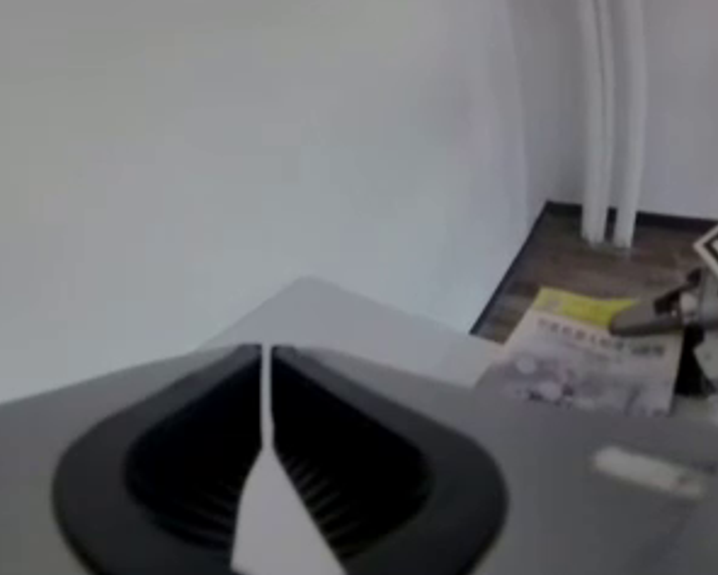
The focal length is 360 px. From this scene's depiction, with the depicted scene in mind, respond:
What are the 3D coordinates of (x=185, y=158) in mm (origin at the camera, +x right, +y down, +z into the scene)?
(-219, -159, 412)

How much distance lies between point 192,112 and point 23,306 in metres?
0.321

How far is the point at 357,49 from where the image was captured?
1.958 feet

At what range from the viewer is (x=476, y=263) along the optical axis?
132.7cm

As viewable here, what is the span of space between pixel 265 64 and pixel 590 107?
4.851 ft

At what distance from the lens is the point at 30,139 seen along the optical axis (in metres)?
0.260

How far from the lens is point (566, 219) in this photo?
1915 millimetres

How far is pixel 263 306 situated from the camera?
1.997 ft

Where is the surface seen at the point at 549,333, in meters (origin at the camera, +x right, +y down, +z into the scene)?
(0.229, 0.062, 0.457)

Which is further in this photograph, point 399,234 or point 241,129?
point 399,234

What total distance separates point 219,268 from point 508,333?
1253 millimetres

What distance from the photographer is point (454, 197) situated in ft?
3.477

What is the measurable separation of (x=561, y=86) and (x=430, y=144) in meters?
1.065

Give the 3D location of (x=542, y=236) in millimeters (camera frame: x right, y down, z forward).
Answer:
(925, -218, 1853)

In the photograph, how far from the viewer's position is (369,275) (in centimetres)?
82.4

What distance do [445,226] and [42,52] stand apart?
0.999 m

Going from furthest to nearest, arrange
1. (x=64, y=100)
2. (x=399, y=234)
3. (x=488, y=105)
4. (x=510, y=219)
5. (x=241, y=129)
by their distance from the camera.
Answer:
(x=510, y=219)
(x=488, y=105)
(x=399, y=234)
(x=241, y=129)
(x=64, y=100)

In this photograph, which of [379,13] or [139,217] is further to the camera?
[379,13]

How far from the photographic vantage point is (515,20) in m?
1.298

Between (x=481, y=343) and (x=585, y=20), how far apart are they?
141.9 centimetres

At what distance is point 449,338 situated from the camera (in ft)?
1.661

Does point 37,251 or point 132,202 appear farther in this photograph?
point 132,202

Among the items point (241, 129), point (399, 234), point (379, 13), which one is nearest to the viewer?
point (241, 129)
